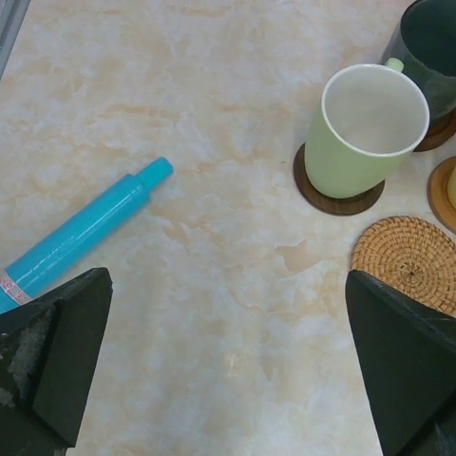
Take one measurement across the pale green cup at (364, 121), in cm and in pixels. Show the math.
Actual size ~ 11.1 cm
Edges: (308, 178), (408, 78)
Size in pixels = sqrt((408 - 308)**2 + (178 - 78)**2) = 141 px
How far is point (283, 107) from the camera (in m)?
0.43
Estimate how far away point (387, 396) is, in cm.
11.0
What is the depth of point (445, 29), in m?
0.37
